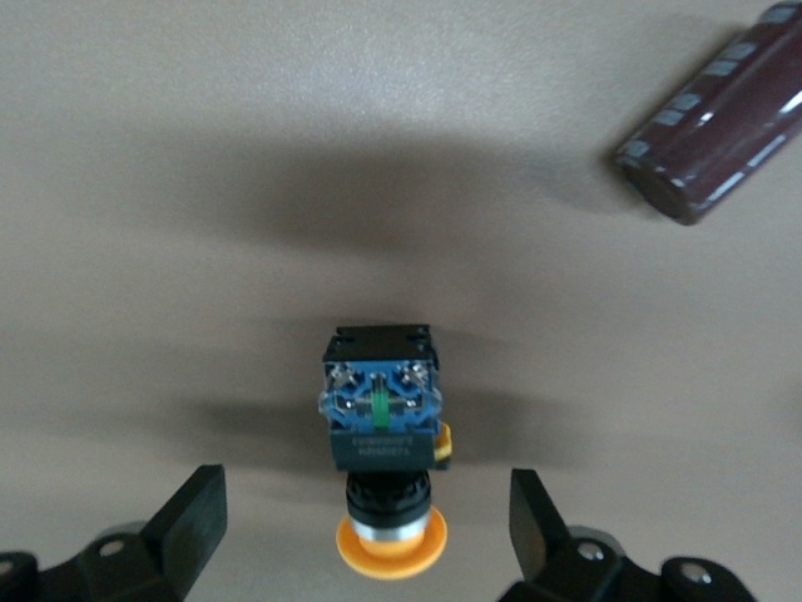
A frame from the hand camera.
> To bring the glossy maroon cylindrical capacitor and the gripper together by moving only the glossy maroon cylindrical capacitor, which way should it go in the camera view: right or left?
Left
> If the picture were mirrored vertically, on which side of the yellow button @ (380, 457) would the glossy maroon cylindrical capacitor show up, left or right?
Right
